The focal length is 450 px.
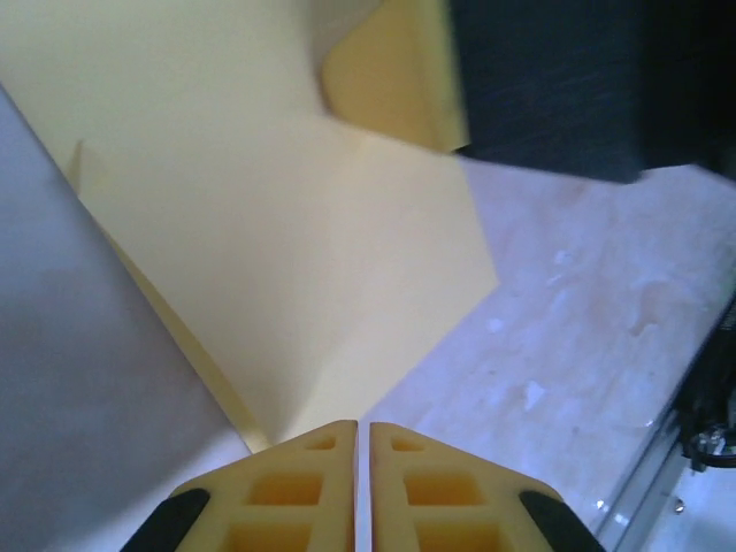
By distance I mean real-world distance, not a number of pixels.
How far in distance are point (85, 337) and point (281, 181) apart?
53 mm

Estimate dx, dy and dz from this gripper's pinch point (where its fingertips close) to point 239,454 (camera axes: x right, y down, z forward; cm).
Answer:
(-3.0, 0.8, 1.4)

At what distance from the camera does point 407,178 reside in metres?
0.131

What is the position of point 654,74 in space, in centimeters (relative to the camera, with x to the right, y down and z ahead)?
(5.3, -3.7, 8.1)

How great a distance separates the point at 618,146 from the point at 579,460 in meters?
0.179

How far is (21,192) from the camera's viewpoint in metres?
0.078

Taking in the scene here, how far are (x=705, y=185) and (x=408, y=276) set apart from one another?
0.821 feet

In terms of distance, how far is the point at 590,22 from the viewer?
0.246ft

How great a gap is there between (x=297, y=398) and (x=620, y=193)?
7.13 inches

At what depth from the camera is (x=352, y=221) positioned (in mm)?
121

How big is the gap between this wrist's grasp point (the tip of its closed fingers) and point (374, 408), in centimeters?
3.9

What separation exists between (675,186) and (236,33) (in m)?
0.253

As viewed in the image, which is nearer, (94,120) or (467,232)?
(94,120)

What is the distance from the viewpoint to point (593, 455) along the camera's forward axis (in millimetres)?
222

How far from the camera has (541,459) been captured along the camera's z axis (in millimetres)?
192

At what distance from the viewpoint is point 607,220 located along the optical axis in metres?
0.205

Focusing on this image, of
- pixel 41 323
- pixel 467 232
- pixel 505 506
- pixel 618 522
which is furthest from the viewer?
pixel 618 522

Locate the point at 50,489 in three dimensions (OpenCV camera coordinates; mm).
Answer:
(-59, 40, 85)

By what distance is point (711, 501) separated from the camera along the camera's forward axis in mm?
349

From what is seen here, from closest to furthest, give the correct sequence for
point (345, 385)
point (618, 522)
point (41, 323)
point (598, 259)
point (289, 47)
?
point (41, 323) → point (289, 47) → point (345, 385) → point (598, 259) → point (618, 522)

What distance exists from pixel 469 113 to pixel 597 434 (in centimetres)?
20.0

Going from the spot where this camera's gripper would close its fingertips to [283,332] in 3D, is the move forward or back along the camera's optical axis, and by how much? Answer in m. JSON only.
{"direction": "forward", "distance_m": 0.018}

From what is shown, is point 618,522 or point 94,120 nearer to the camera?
point 94,120

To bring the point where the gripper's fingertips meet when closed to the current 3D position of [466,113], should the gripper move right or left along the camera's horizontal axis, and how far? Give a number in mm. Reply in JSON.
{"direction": "right", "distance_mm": 19}

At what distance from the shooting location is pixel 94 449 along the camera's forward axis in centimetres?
8.9

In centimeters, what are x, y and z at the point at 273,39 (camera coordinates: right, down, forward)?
(-2.0, -5.5, 10.2)

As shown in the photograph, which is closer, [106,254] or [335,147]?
[106,254]
